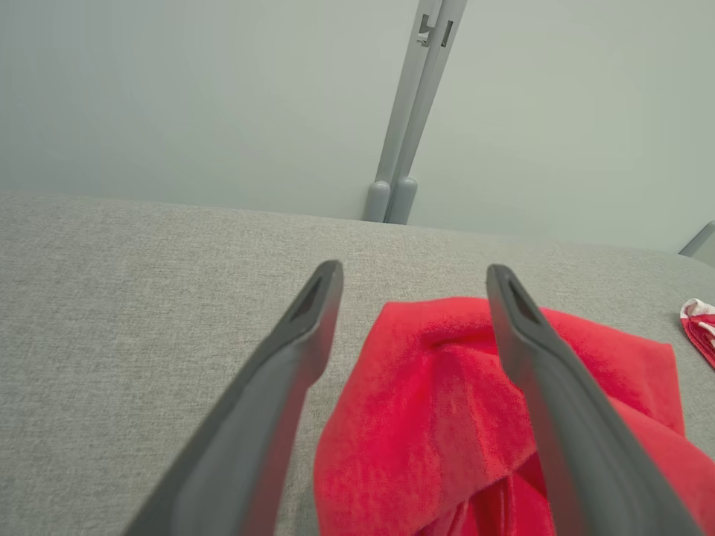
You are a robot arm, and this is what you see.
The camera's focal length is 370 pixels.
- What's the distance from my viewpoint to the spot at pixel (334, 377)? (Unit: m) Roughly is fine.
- 0.21 m
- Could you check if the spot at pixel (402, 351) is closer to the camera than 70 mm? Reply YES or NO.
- NO
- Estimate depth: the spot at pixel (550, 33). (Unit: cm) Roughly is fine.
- 49 cm
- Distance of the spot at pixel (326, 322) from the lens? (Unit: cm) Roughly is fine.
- 9 cm
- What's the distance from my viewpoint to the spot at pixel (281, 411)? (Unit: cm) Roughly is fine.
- 7 cm
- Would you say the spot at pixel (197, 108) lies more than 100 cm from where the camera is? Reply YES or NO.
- NO
